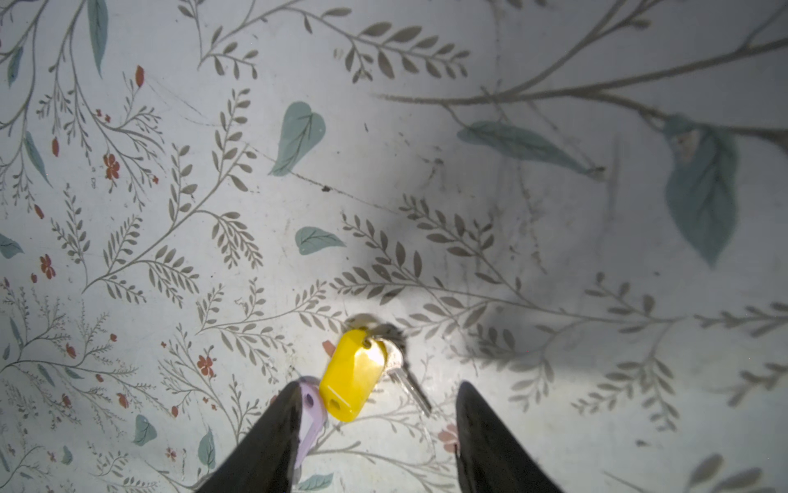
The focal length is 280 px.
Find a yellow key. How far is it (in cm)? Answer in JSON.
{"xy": [357, 363], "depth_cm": 11.6}
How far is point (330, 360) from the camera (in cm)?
12.8
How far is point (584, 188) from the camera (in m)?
0.08
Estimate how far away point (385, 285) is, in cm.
11.2
